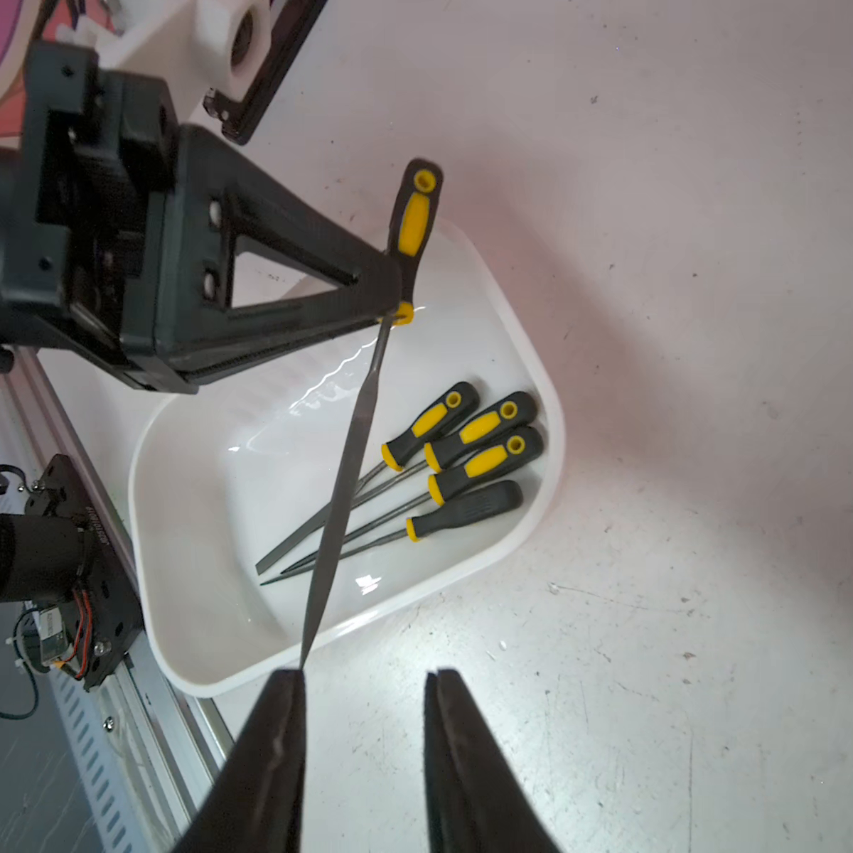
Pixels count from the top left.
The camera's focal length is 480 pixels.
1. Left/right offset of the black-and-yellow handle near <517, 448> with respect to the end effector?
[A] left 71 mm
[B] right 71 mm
[B] right 71 mm
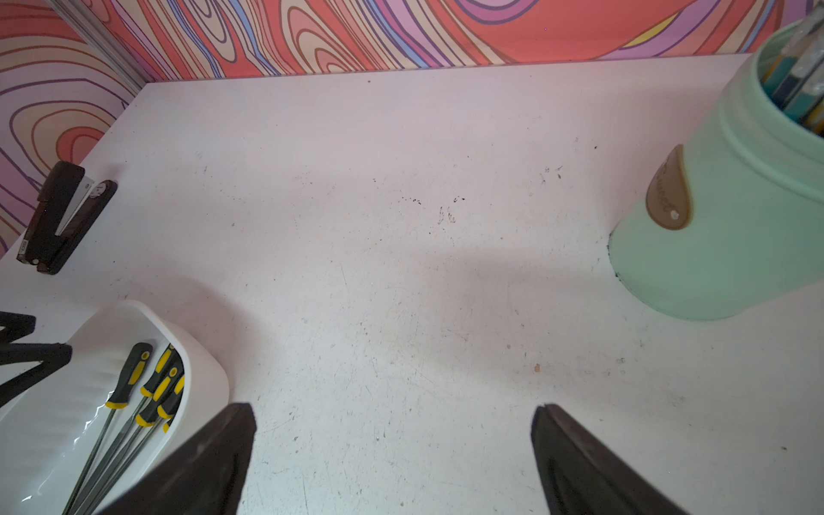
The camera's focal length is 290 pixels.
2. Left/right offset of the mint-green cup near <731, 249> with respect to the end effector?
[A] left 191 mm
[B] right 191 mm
[B] right 191 mm
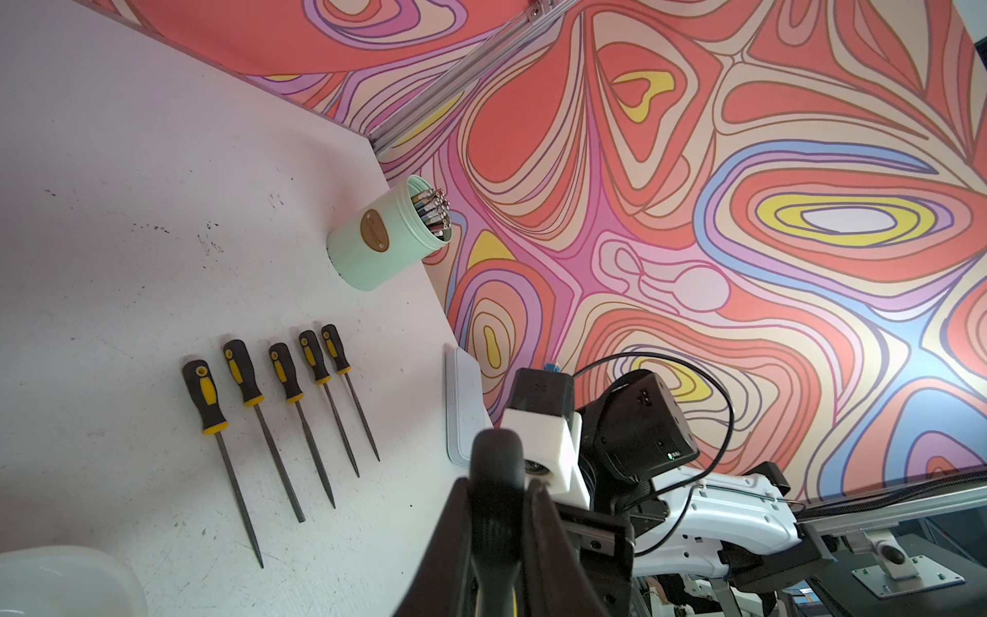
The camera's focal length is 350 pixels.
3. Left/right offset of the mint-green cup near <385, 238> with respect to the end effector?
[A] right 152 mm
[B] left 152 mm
[B] left 152 mm
